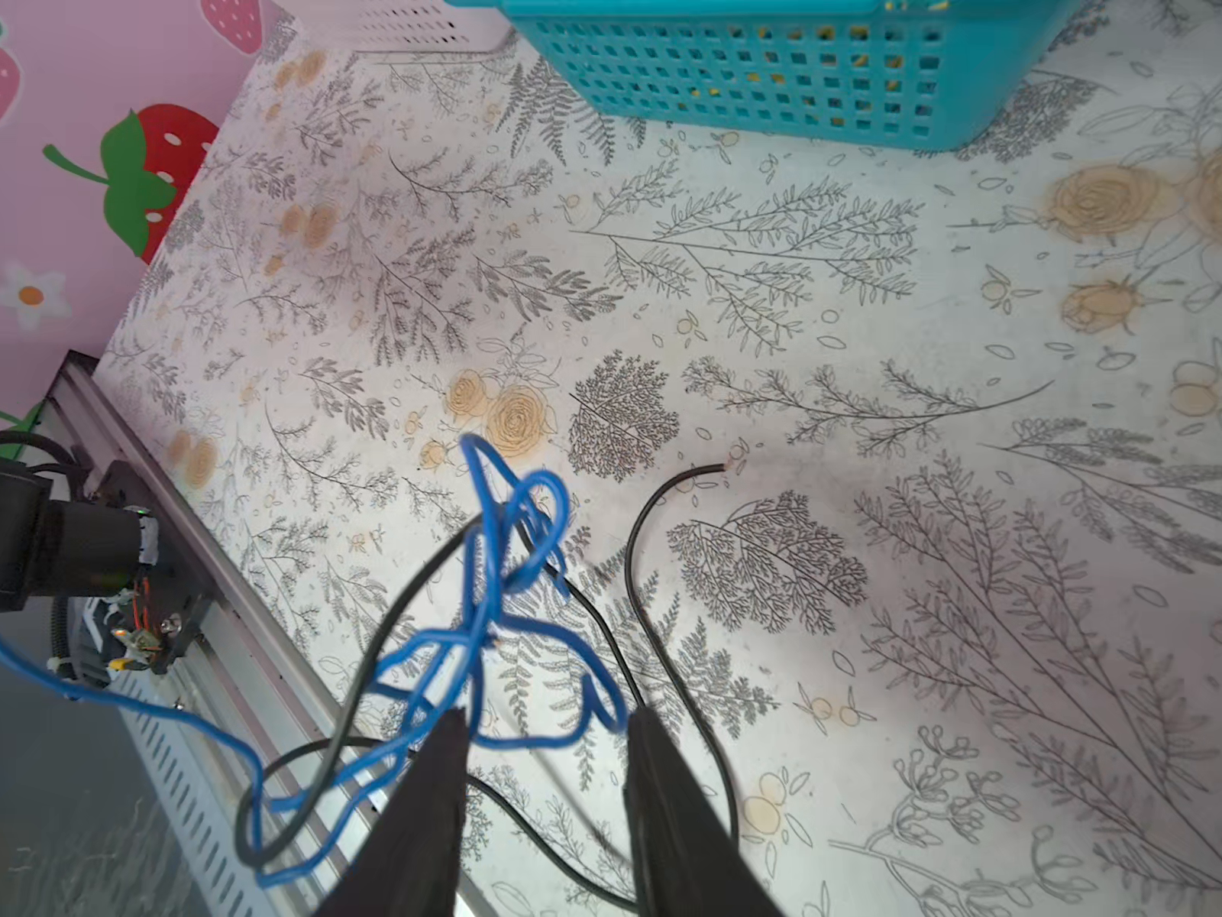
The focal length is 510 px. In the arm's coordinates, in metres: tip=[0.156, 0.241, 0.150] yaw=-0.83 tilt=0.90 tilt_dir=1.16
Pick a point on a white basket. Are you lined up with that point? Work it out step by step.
White basket: pixel (470, 30)
Going straight down, the gripper lands at: (692, 679)
Error right in the image ≈ -0.101 m
Error up in the image ≈ 0.369 m
Image right, in the arm's axes = (cos(yaw), sin(yaw)) = (cos(-0.83), sin(-0.83)) = (0.675, -0.738)
Image up, in the arm's axes = (-sin(yaw), cos(yaw)) = (0.738, 0.675)
Move = error right × image right + error up × image up = -0.101 × (0.675, -0.738) + 0.369 × (0.738, 0.675) = (0.204, 0.324) m
New position = tip + move = (0.156, 0.241) + (0.204, 0.324) = (0.360, 0.565) m
Distance to move = √(0.204² + 0.324²) = 0.383 m
Lined up (within 0.02 m)? 0.383 ≥ 0.02, so no
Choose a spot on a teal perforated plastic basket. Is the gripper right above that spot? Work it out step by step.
Teal perforated plastic basket: pixel (857, 71)
Going straight down, the gripper lands at: (692, 679)
Error right in the image ≈ 0.089 m
Error up in the image ≈ 0.195 m
Image right, in the arm's axes = (cos(yaw), sin(yaw)) = (cos(-0.83), sin(-0.83)) = (0.675, -0.738)
Image up, in the arm's axes = (-sin(yaw), cos(yaw)) = (0.738, 0.675)
Move = error right × image right + error up × image up = 0.089 × (0.675, -0.738) + 0.195 × (0.738, 0.675) = (0.204, 0.066) m
New position = tip + move = (0.156, 0.241) + (0.204, 0.066) = (0.360, 0.307) m
Distance to move = √(0.204² + 0.066²) = 0.214 m
Lined up (within 0.02 m)? 0.214 ≥ 0.02, so no
